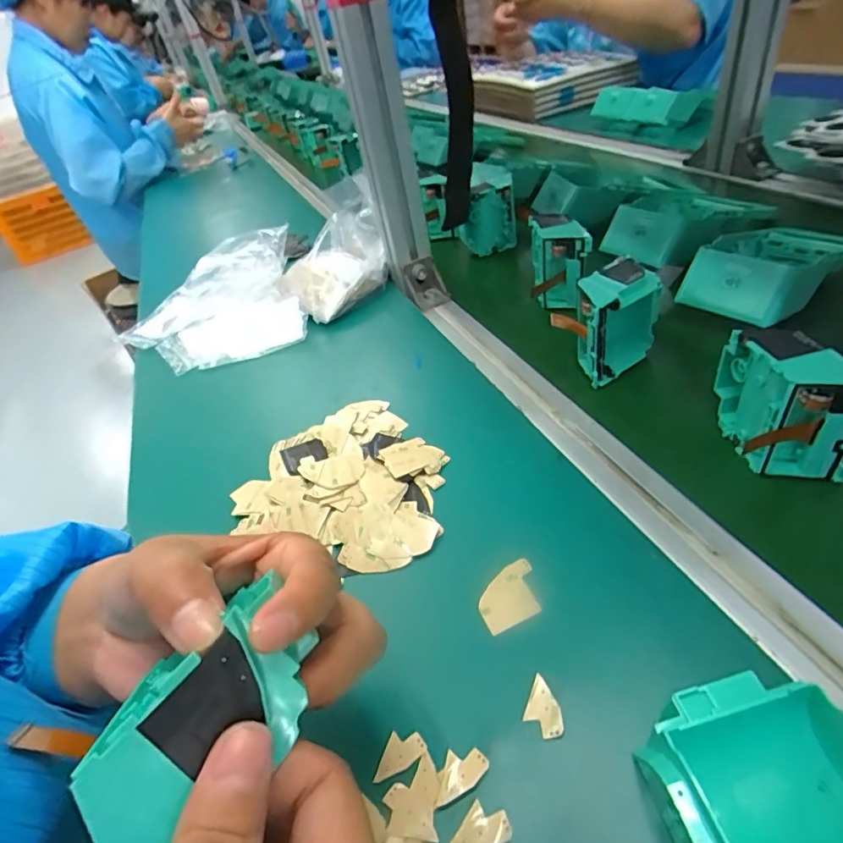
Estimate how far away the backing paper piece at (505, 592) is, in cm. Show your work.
Edge pixels: (525, 559), (492, 635)
Actual span ≈ 4.5 cm
Span in pixels = √((525 - 492)² + (635 - 559)²) = 83 px
Focal length ≈ 510 px
Depth = focal length × actual span / span in pixels = 510 × 4.5 / 83 = 27.7 cm
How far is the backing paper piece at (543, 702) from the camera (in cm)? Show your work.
Edge pixels: (533, 681), (563, 734)
Actual span ≈ 2.8 cm
Span in pixels = √((563 - 533)² + (734 - 681)²) = 61 px
Depth = focal length × actual span / span in pixels = 510 × 2.8 / 61 = 23.4 cm
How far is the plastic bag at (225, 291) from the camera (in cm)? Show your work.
Edge pixels: (127, 344), (297, 297)
Actual span ≈ 21.0 cm
Span in pixels = √((297 - 127)² + (344 - 297)²) = 176 px
Depth = focal length × actual span / span in pixels = 510 × 21.0 / 176 = 60.9 cm
